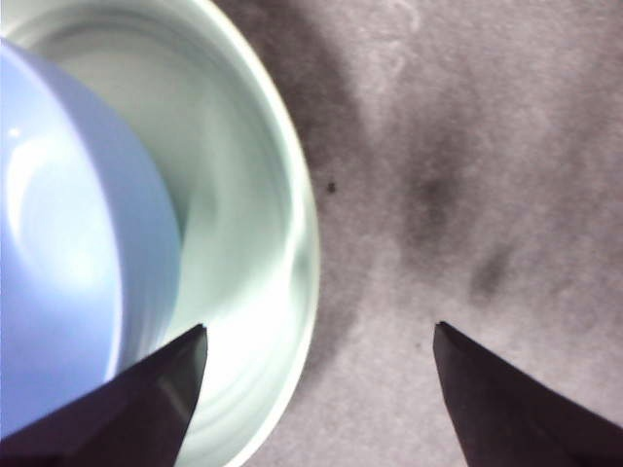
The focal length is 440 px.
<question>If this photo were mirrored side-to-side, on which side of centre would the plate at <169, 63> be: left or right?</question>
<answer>right</answer>
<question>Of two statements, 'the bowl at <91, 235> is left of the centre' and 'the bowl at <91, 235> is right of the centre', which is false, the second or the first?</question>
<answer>the second</answer>
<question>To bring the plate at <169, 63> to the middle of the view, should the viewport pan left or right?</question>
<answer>left</answer>
